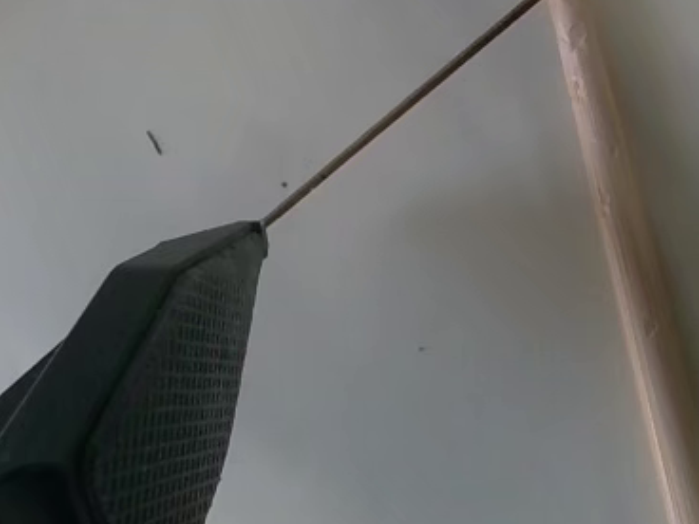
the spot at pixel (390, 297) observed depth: 11.7 centimetres
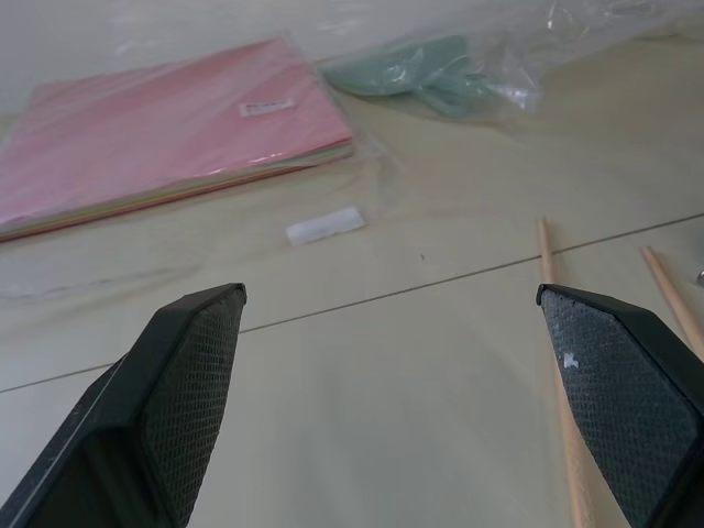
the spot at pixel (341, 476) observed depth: 17.0 centimetres
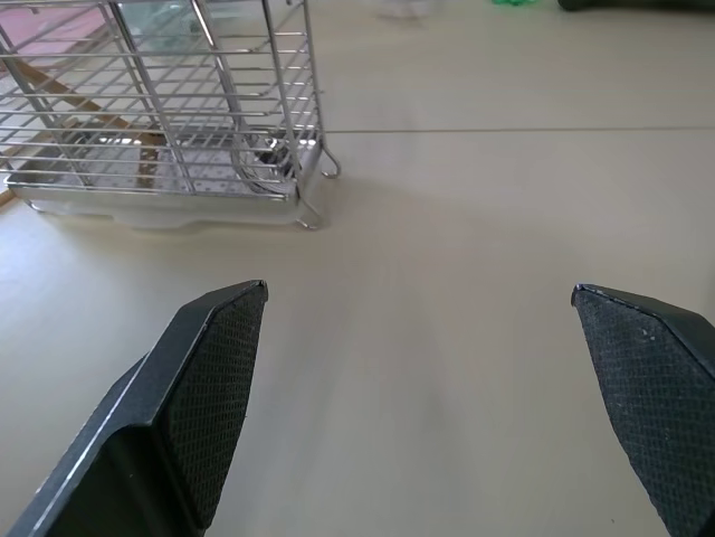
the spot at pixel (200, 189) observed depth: 28.1 centimetres
